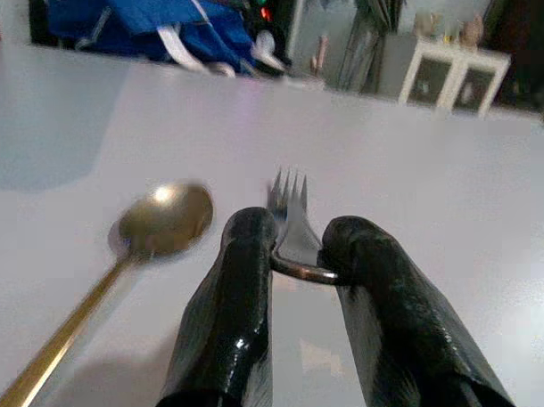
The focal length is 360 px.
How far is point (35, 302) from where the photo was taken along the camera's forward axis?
0.130m

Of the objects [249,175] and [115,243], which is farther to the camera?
[249,175]

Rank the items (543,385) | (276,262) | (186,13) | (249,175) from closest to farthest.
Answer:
(276,262) < (543,385) < (249,175) < (186,13)

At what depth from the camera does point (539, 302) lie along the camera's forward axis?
0.619 ft

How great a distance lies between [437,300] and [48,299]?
13.2 cm

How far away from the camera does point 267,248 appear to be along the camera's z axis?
0.084 metres

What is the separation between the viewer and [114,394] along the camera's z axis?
0.353 feet

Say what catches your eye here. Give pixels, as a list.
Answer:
- tines [289, 196]

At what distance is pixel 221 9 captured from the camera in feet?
2.350

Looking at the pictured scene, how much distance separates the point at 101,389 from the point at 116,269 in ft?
0.172

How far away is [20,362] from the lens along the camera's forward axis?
0.110 metres

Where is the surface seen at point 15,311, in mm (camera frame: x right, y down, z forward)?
(-89, 37, 125)

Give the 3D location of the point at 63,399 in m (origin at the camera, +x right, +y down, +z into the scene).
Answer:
(-0.059, 0.056, 0.103)

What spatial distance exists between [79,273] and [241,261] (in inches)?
4.02

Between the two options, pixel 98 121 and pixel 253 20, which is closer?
pixel 98 121

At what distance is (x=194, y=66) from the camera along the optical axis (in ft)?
2.149

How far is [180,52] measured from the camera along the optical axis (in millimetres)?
659

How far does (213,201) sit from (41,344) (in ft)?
0.385
